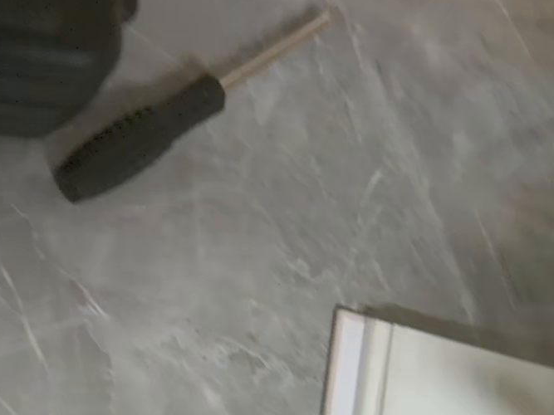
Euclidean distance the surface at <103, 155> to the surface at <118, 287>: 47 millimeters.
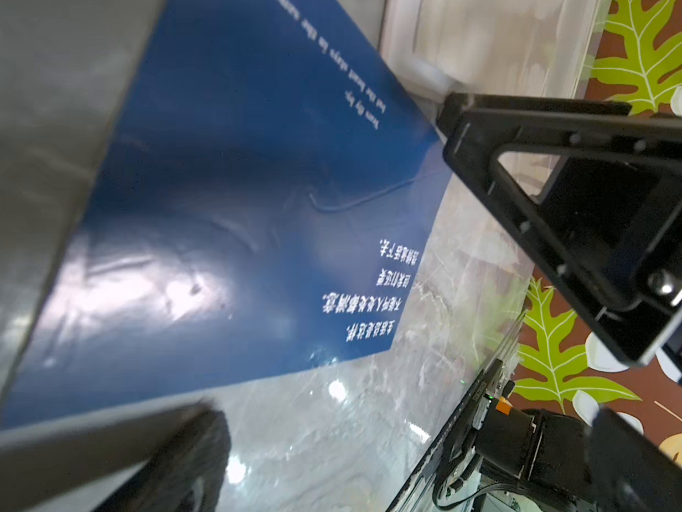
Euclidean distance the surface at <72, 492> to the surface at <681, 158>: 149 millimeters.
